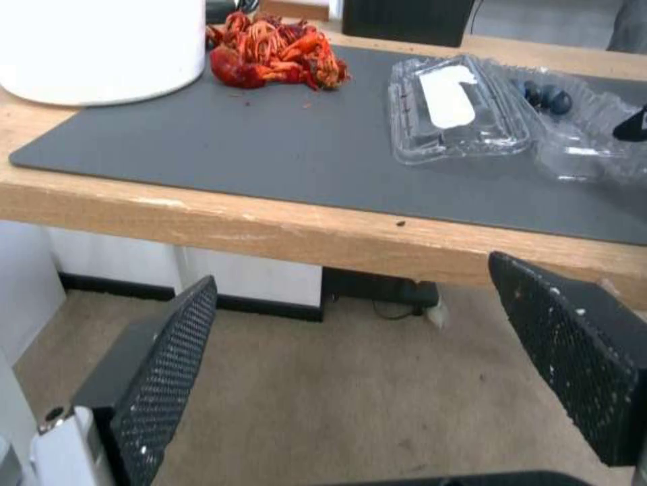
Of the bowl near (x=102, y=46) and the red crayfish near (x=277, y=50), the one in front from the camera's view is the bowl.
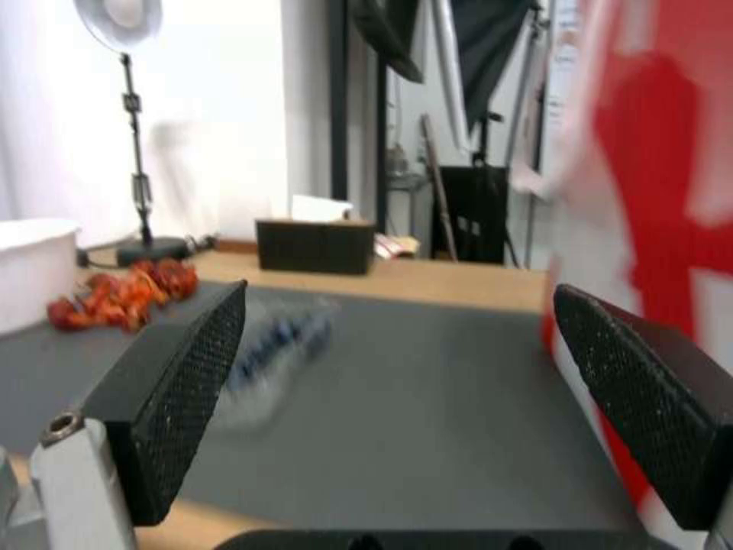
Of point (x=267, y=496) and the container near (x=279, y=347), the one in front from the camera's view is point (x=267, y=496).
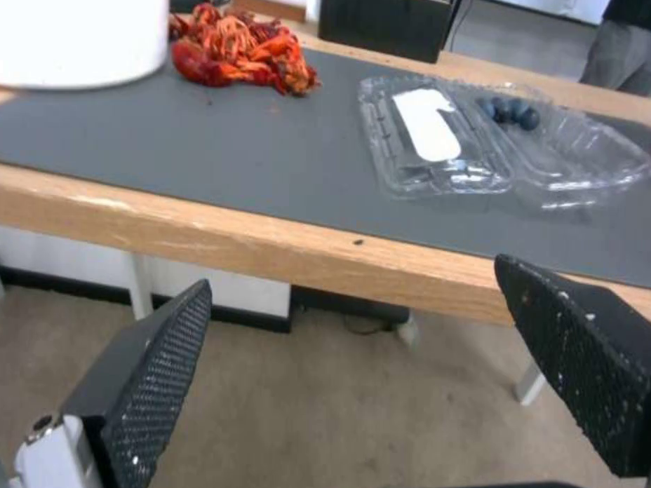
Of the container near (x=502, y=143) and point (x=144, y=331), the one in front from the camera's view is point (x=144, y=331).
